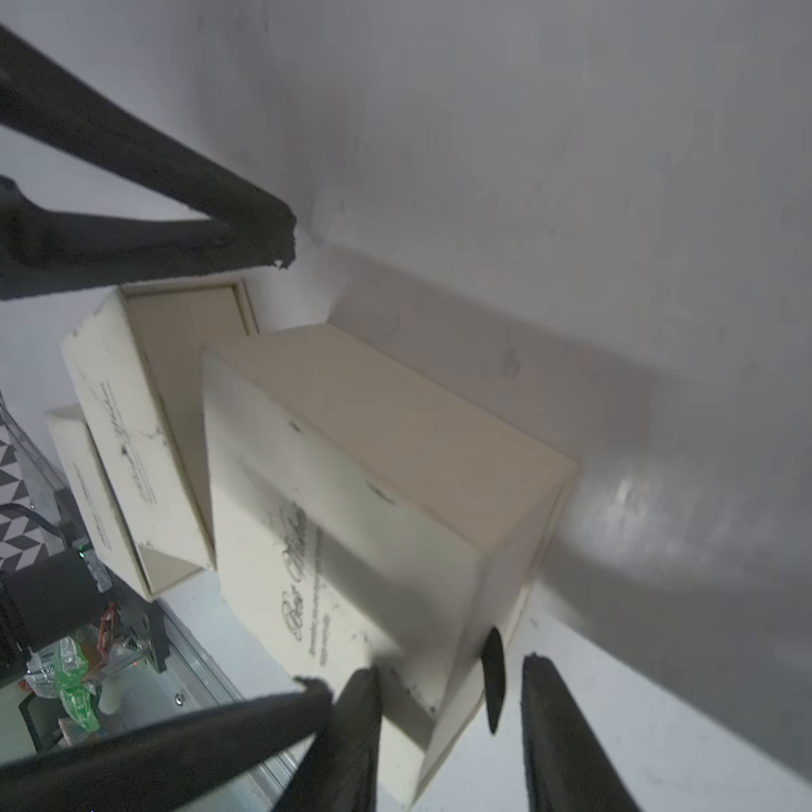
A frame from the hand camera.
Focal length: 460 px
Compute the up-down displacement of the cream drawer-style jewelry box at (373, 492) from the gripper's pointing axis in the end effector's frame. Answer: 4.2 cm up.
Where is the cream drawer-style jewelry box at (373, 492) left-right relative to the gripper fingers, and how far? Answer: 1.0 cm left.
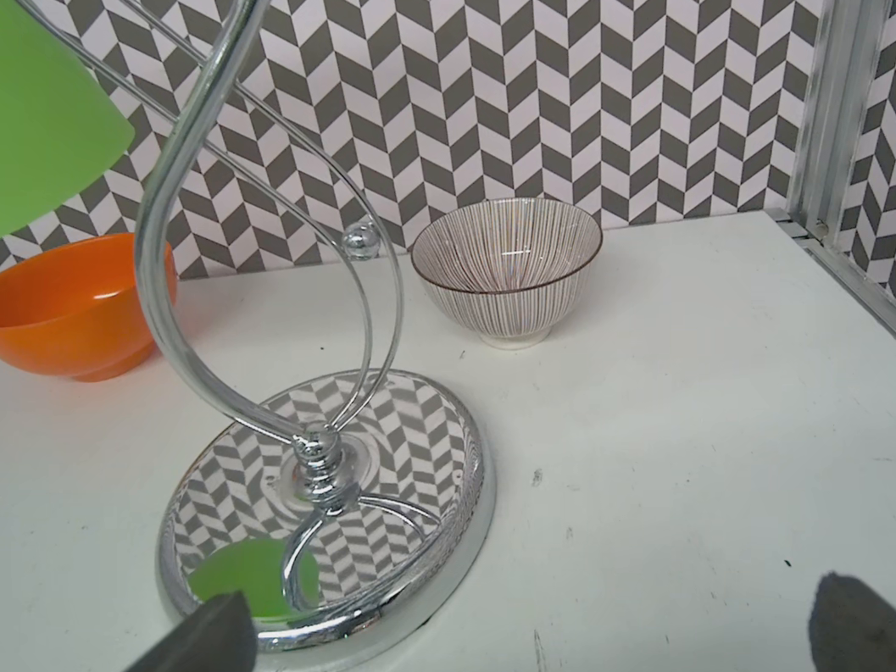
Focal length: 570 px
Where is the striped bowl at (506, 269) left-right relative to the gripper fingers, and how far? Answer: 2.1 cm right.
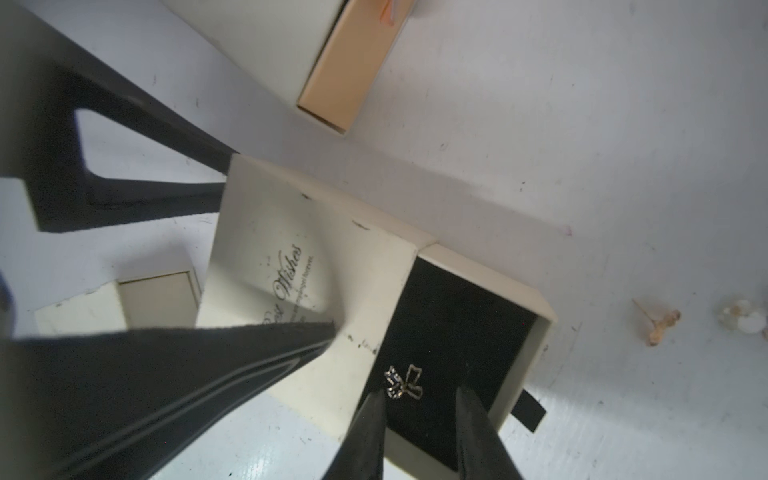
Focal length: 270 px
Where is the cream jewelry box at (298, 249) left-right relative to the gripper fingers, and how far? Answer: 4.0 cm left.
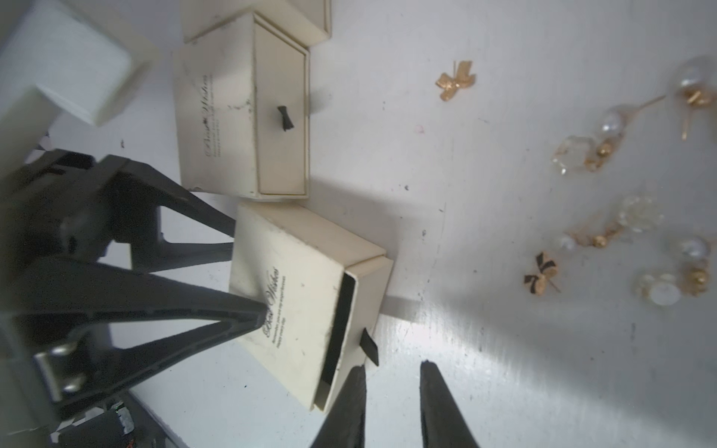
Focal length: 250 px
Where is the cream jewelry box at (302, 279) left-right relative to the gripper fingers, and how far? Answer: 3.6 cm left.
